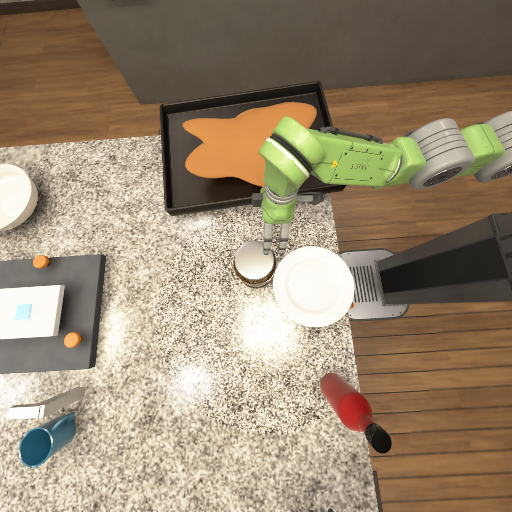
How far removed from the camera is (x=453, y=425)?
1.425 metres

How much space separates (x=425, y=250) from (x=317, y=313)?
68.6cm

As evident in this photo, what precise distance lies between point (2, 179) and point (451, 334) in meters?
2.591

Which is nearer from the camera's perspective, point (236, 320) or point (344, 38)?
point (236, 320)

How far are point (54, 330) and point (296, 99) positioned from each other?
1169 mm

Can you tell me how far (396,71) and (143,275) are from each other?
2653 millimetres

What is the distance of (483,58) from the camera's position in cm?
188.6

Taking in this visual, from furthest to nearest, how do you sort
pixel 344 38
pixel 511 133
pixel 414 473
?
1. pixel 344 38
2. pixel 414 473
3. pixel 511 133

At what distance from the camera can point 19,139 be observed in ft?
6.788

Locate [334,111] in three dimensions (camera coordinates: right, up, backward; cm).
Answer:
(72.3, 133.1, -201.8)

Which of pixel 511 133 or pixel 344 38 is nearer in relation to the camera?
pixel 511 133

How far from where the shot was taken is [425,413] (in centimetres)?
144.6

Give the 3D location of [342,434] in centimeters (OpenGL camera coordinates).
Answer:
(24.7, -50.9, -62.5)

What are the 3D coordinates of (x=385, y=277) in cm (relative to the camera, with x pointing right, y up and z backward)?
(79.0, -13.1, -133.6)

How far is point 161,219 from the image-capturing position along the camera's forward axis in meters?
0.797

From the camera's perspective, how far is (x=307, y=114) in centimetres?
70.0

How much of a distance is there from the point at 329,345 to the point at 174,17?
2228mm

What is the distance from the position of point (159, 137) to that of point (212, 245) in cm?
51.0

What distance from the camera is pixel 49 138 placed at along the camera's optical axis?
6.758 ft

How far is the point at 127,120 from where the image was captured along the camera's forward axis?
6.812 ft

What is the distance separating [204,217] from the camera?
2.602ft

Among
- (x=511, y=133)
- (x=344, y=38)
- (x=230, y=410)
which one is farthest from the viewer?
(x=344, y=38)

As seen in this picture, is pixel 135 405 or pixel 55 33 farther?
pixel 55 33
